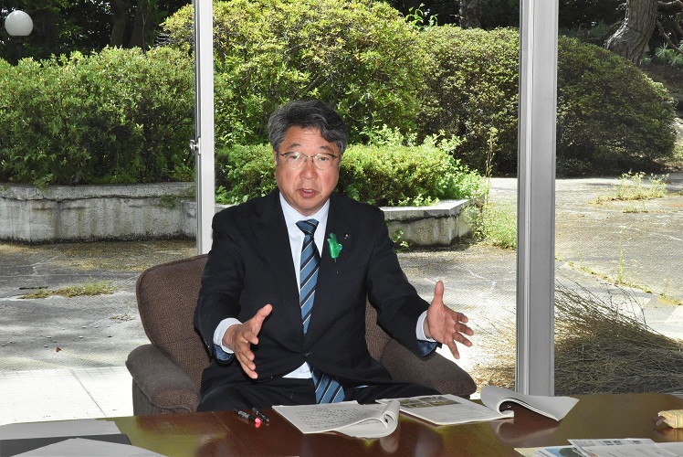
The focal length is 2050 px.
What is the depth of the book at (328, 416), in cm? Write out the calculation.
Edges: (275, 412), (400, 406)
Actual size ~ 28.8 cm
Size in the image = sqrt((400 - 275)**2 + (412 - 406)**2) = 125 px
Depth = focal length * actual size / size in the image = 2050 * 28.8 / 125 = 472.3 cm
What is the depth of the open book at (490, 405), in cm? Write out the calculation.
Edges: (400, 408), (577, 402)
Actual size ~ 42.4 cm
Size in the image = sqrt((577 - 400)**2 + (408 - 402)**2) = 177 px
Depth = focal length * actual size / size in the image = 2050 * 42.4 / 177 = 491.1 cm
